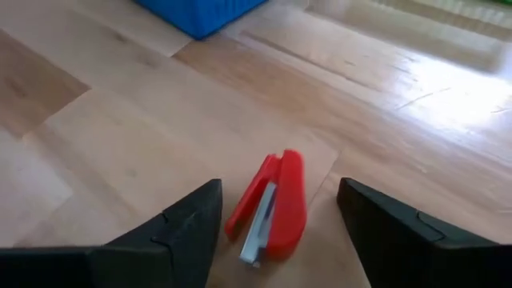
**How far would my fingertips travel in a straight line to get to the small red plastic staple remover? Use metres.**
I'd put it at 0.012 m.

